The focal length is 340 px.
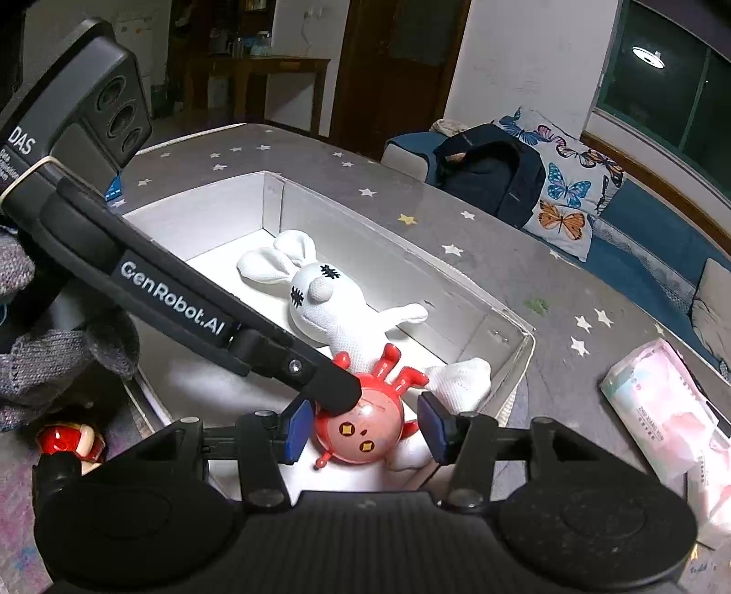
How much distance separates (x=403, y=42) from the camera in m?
1.80

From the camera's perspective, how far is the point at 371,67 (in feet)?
6.60

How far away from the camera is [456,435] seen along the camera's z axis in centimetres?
9.7

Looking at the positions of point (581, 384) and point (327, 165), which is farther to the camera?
point (327, 165)

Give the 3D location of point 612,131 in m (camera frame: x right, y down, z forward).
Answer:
(1.549, -1.157, 1.459)

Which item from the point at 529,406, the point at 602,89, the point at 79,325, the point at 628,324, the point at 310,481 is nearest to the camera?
the point at 79,325

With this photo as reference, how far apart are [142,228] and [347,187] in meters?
0.30

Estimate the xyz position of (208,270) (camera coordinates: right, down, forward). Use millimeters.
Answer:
(-144, -42, 288)

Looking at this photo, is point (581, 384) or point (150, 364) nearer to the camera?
point (150, 364)

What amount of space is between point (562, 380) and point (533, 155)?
3.415 ft

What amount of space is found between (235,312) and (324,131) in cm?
269.7

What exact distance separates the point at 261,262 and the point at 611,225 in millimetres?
1714

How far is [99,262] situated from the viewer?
0.07 m

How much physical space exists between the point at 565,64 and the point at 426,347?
75.05 inches

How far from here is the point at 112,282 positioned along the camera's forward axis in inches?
2.77

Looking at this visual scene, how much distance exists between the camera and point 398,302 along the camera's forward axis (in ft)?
0.85

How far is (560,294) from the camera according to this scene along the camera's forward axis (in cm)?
36.4

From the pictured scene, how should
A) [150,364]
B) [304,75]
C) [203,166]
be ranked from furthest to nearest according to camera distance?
[304,75], [203,166], [150,364]

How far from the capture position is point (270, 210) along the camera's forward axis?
321 mm

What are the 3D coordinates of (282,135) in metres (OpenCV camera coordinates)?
(-0.174, -0.378, 0.623)

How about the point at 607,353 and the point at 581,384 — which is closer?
the point at 581,384

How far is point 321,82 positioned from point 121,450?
8.668 feet

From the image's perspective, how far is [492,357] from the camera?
0.723 ft
